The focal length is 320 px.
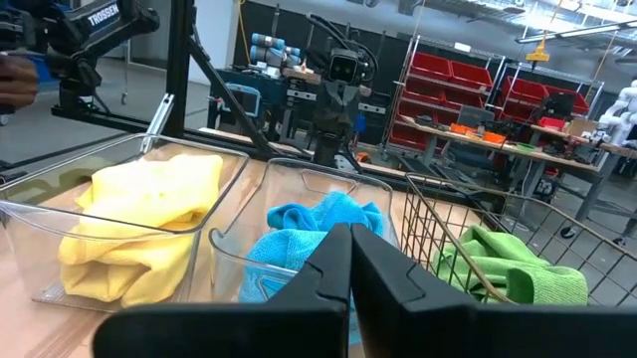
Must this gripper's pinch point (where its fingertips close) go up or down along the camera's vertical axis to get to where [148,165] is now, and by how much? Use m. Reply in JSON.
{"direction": "up", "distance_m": 0.036}

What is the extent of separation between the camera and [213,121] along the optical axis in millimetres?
2743

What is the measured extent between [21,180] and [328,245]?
316mm

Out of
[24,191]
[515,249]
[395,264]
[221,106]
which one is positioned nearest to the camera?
[395,264]

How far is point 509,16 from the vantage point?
13.579 ft

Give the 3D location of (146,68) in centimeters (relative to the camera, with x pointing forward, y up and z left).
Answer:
(471.7, 165.6, 256.8)

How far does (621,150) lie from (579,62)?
7.452ft

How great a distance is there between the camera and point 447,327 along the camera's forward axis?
0.140ft

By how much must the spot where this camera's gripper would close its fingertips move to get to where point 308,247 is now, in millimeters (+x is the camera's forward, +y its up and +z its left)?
(188, -43, 22)

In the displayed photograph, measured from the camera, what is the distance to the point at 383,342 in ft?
0.224

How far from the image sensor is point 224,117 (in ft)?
8.950

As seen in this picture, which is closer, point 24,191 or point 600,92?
point 24,191

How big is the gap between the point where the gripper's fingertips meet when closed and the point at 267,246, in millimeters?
217

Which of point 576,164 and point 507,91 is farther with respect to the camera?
point 507,91

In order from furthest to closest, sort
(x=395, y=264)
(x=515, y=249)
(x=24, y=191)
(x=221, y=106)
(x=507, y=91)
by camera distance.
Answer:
(x=507, y=91)
(x=221, y=106)
(x=515, y=249)
(x=24, y=191)
(x=395, y=264)

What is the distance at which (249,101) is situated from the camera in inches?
100.22

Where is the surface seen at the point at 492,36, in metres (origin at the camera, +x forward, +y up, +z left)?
(4.332, 1.954, -2.322)

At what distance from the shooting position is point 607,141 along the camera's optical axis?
9.130 feet

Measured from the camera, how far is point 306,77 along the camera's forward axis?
2489 mm

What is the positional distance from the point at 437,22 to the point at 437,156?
1.959 m

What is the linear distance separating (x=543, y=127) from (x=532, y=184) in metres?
0.707

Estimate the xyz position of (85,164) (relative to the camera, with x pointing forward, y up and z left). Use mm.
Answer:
(356, 18, 263)

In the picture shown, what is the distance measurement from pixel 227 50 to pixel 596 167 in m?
3.944

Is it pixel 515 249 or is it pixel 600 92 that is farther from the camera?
pixel 600 92

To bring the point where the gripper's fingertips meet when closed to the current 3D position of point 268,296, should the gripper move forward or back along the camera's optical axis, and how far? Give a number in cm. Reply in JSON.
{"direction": "forward", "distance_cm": 11.7}

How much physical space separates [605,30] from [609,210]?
247.1 cm

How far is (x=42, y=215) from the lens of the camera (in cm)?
24.0
